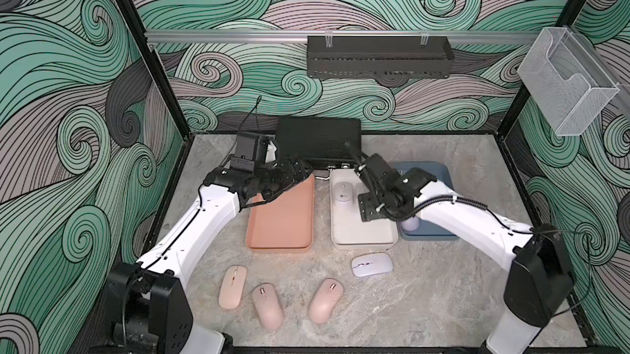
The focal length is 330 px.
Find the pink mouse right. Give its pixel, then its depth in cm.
(321, 307), 82.2 cm
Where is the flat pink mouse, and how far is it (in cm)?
(233, 284), 85.8 cm
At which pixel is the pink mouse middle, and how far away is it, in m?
(266, 299), 0.826 m
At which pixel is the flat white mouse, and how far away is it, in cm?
(363, 264), 89.0 cm
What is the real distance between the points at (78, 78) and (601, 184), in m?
1.27
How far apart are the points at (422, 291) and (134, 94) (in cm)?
97.2
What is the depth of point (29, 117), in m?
0.63
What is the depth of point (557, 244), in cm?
46.8
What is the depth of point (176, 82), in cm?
111.7
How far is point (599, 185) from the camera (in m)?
0.84
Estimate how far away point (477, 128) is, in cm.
127.4
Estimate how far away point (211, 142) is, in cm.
121.7
